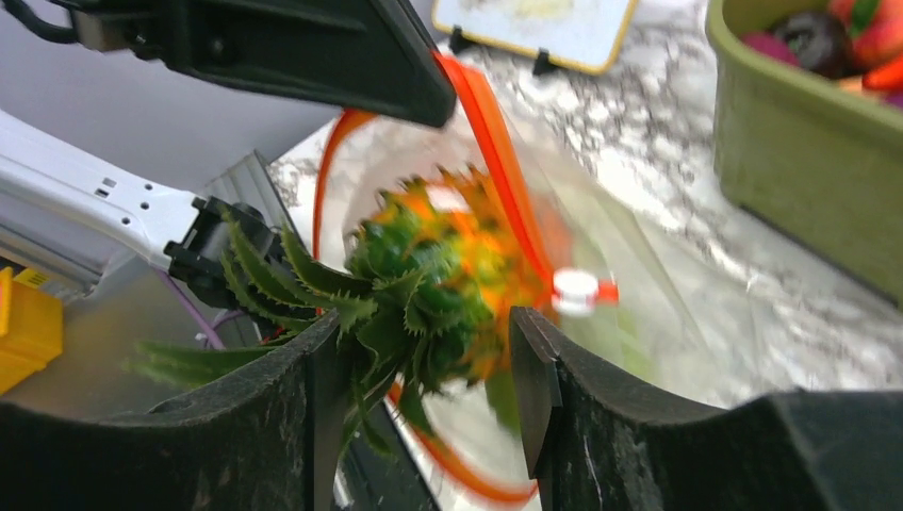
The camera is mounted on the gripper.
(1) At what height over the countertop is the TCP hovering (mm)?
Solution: 255 mm
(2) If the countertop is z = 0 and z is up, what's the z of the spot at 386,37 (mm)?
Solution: 313 mm
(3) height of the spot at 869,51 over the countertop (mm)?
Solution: 94 mm
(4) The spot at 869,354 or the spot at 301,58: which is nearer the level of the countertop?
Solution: The spot at 869,354
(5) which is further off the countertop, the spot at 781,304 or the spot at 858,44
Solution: The spot at 858,44
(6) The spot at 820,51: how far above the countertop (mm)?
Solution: 110 mm
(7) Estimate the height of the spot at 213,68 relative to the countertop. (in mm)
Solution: 323 mm
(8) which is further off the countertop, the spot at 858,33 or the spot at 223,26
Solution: The spot at 223,26
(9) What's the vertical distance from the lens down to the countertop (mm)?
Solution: 383 mm
